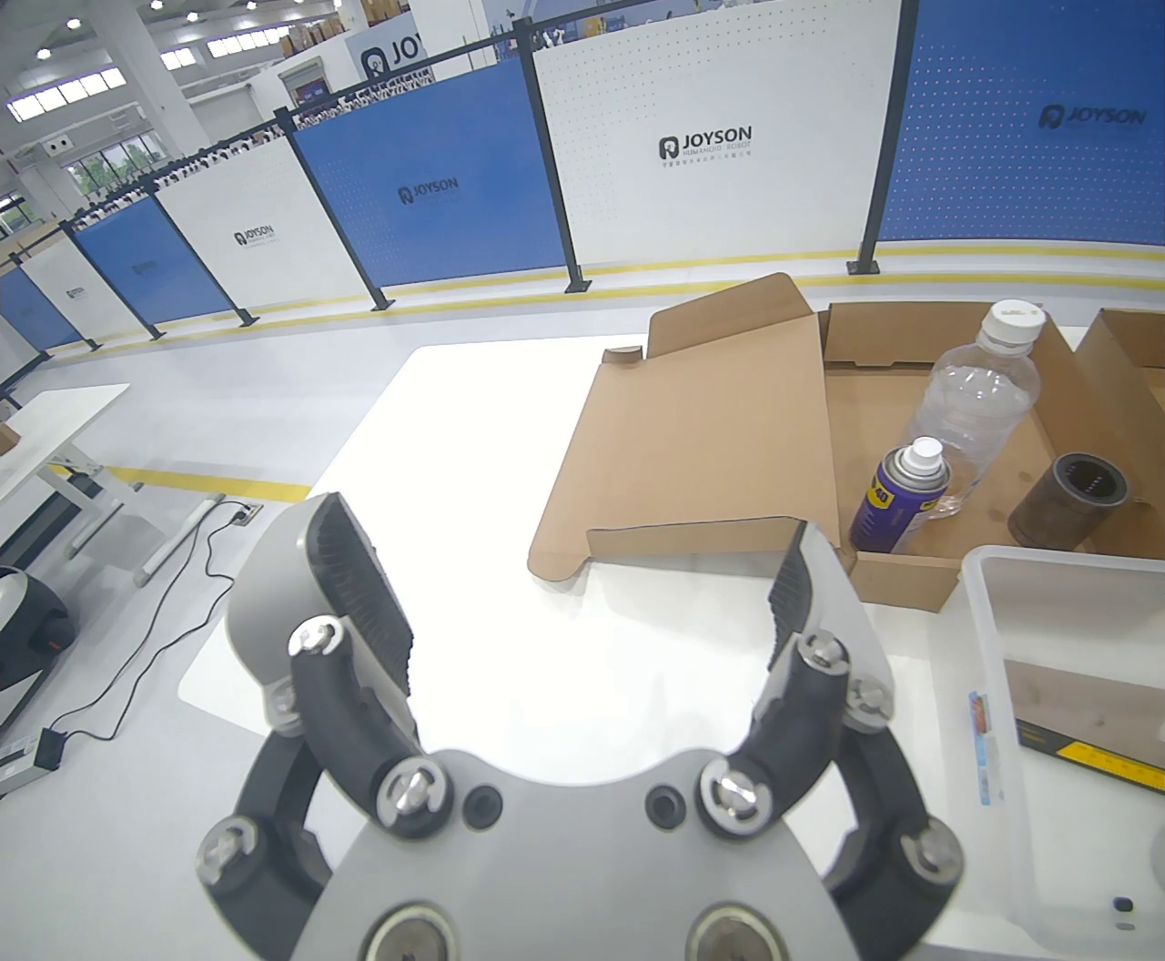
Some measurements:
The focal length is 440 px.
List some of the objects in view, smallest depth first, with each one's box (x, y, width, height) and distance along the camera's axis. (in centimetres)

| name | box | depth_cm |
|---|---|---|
| clear plastic bottle | [903, 300, 143, 219] | 26.8 |
| blue spray can | [850, 437, 101, 115] | 28.6 |
| white table | [178, 337, 876, 620] | 35.1 |
| open cardboard box | [528, 274, 637, 337] | 42.7 |
| white partition panel | [535, 0, 363, 263] | 177.7 |
| blue partition panel | [296, 60, 268, 227] | 228.5 |
| white partition panel | [157, 139, 210, 169] | 277.7 |
| blue partition panel | [76, 197, 155, 127] | 329.5 |

